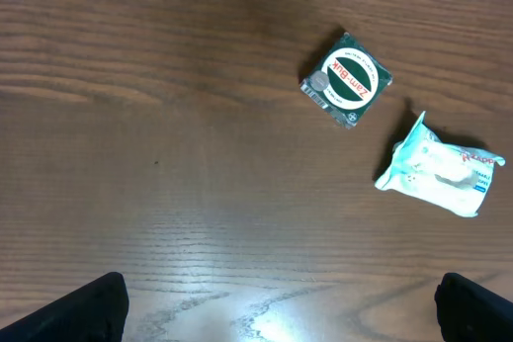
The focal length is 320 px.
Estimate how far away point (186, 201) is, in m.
0.305
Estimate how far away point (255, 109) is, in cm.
31.0
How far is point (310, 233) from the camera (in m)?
0.326
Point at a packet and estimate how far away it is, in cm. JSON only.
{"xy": [440, 172], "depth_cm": 30.6}
